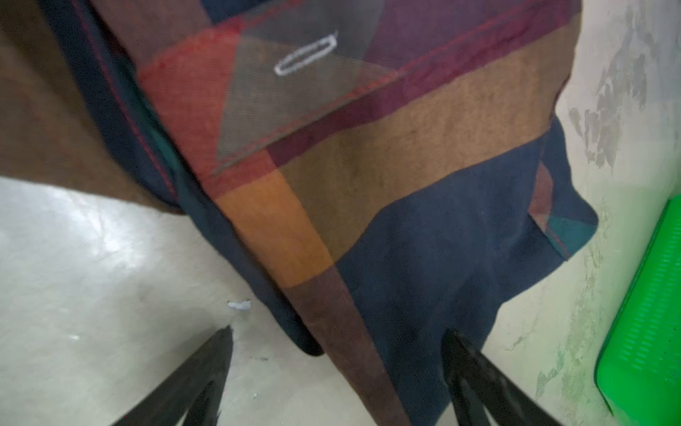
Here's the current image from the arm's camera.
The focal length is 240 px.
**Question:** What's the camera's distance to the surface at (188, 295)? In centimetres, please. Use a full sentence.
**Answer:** In camera coordinates, the surface at (188, 295) has a depth of 9.4 cm.

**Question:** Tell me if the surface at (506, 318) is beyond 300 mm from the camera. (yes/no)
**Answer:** no

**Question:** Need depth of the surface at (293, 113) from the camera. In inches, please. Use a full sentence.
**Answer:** The surface at (293, 113) has a depth from the camera of 3.1 in.

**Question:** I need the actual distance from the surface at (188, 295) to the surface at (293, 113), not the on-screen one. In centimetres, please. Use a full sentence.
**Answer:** Taking depth into account, the surface at (188, 295) and the surface at (293, 113) are 7.7 cm apart.

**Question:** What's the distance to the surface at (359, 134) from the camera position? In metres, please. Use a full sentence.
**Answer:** The surface at (359, 134) has a depth from the camera of 0.093 m.

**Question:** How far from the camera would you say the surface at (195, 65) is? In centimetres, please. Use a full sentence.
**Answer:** From the lens, the surface at (195, 65) is about 6.6 cm away.

